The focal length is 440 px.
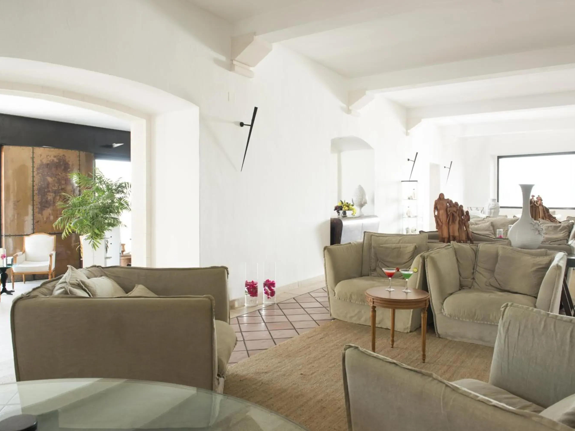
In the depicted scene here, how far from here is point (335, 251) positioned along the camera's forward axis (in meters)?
4.76

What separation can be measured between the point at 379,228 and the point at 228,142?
16.2 feet

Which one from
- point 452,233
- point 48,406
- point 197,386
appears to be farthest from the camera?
point 452,233

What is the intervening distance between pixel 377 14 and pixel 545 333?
3.55m

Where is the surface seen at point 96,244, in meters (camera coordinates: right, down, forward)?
(-3.11, 0.47, 7.25)

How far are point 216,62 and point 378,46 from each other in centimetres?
239

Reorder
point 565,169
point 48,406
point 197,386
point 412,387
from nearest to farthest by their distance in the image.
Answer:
1. point 412,387
2. point 48,406
3. point 197,386
4. point 565,169

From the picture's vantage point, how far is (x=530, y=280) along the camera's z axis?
400 cm

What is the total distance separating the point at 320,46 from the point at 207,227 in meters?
3.04

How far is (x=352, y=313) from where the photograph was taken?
4.59 meters

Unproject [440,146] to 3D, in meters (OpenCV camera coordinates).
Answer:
(4.35, -1.96, 12.61)

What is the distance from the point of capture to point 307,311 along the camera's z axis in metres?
5.16

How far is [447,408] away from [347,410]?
1.38 ft

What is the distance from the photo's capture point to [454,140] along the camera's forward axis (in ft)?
44.2

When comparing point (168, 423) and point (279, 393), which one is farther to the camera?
point (279, 393)

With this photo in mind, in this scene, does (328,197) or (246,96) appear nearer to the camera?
(246,96)

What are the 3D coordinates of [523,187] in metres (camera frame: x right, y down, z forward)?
(2.55, -0.30, 4.81)

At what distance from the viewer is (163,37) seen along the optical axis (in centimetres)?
439

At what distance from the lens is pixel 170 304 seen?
2.31 m

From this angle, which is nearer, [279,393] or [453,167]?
[279,393]

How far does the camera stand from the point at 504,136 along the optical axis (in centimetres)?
1446

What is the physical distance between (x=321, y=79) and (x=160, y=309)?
5.51 metres

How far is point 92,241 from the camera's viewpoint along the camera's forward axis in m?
7.22
